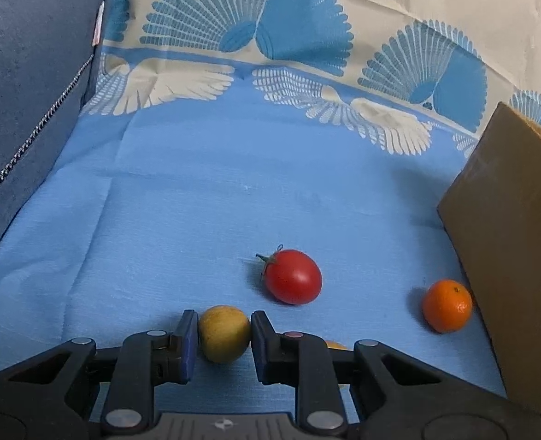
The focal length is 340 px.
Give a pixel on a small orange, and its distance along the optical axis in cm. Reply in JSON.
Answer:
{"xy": [446, 305], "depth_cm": 21.3}

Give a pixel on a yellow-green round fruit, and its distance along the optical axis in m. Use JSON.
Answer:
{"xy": [224, 334], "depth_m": 0.133}

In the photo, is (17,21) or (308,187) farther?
(308,187)

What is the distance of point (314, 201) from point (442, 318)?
0.444 feet

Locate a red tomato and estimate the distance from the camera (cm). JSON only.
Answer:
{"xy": [291, 275], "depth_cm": 19.2}

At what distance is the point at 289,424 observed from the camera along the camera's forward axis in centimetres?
5.9

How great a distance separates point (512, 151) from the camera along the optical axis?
0.24m

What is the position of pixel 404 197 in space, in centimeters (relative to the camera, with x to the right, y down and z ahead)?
(13.6, -2.3, 32.7)

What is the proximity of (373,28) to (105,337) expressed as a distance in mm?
487

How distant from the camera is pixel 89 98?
0.34m

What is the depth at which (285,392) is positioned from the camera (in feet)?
0.53

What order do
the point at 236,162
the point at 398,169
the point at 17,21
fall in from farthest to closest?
the point at 398,169 → the point at 236,162 → the point at 17,21

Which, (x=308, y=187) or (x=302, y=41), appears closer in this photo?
(x=308, y=187)

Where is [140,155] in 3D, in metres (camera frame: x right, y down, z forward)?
(-0.103, -0.053, 0.256)

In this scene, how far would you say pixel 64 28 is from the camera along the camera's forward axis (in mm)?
224

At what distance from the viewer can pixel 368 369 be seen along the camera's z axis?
0.267 feet

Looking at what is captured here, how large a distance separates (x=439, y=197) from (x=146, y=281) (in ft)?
1.04

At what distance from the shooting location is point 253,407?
0.495 ft

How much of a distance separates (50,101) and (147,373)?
25.0 centimetres

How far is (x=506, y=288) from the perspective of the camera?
22.4 centimetres
